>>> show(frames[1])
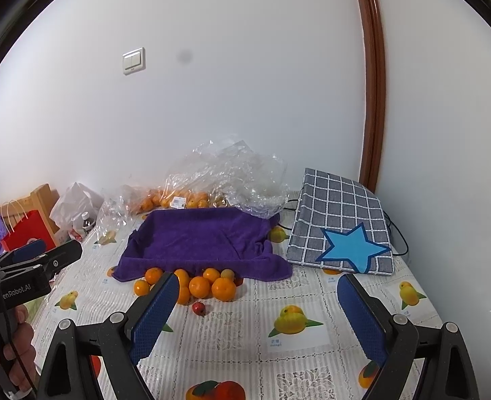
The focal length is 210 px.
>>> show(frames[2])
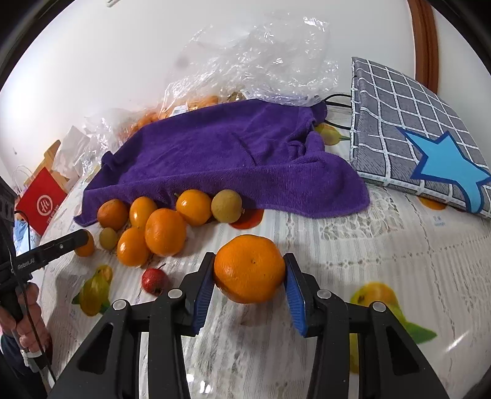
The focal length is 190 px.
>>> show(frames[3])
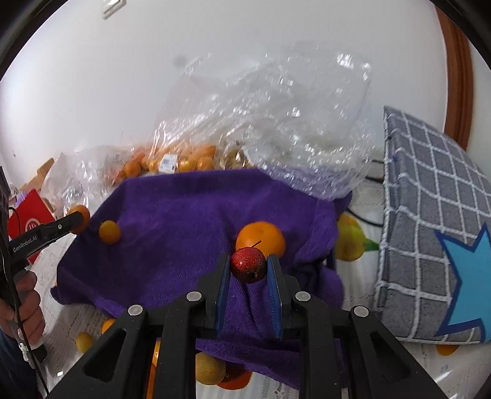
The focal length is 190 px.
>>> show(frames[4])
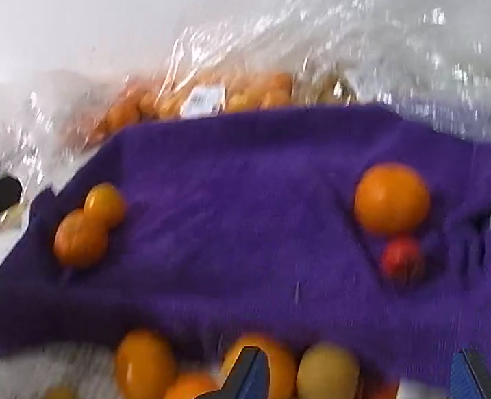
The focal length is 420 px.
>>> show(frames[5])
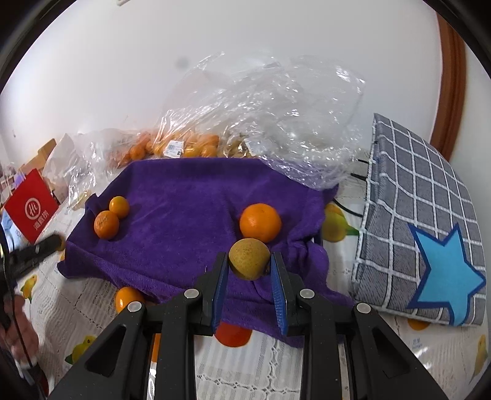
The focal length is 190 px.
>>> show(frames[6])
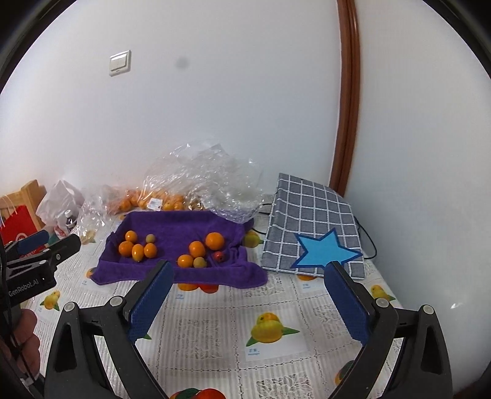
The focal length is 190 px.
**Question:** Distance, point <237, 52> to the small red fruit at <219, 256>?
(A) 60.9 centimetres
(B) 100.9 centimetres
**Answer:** (A)

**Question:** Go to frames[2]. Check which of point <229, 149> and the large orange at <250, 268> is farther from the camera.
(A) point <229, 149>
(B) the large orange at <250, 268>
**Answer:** (A)

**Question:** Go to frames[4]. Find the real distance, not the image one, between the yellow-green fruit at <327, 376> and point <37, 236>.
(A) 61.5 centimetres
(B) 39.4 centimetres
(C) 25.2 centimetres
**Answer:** (C)

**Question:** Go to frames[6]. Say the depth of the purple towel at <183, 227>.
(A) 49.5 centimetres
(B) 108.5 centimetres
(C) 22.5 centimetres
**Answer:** (A)

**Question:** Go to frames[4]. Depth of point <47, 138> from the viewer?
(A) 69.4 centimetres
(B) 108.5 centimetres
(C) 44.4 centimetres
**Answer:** (C)

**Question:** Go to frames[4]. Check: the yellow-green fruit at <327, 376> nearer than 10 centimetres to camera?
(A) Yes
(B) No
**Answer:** (B)

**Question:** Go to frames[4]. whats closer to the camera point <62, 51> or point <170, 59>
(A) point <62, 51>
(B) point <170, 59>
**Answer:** (B)

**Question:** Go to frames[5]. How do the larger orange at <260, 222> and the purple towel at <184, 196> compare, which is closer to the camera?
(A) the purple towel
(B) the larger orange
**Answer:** (B)

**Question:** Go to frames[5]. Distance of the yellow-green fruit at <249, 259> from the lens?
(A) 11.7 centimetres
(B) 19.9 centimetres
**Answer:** (A)

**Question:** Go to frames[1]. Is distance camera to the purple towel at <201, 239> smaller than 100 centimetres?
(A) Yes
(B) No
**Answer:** (A)

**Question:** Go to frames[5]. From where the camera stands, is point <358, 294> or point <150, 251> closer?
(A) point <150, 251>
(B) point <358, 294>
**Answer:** (B)

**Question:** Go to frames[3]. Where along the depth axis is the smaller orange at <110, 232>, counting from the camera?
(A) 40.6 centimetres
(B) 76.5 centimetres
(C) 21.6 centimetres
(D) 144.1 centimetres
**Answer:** (C)

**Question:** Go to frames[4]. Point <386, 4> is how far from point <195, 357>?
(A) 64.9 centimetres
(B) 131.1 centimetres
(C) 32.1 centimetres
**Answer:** (C)

